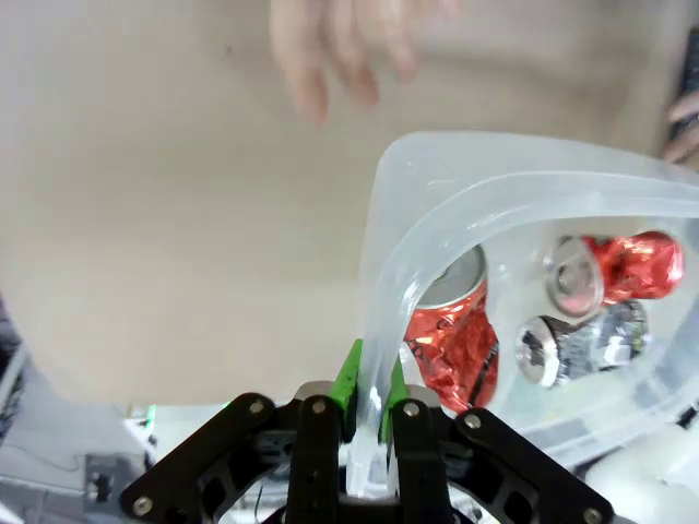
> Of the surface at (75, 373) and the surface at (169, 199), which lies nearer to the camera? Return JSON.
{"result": "surface at (169, 199)"}
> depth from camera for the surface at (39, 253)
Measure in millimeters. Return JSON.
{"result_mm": 334}
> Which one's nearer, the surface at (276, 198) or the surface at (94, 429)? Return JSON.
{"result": "surface at (276, 198)"}
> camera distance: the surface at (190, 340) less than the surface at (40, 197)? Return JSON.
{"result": false}
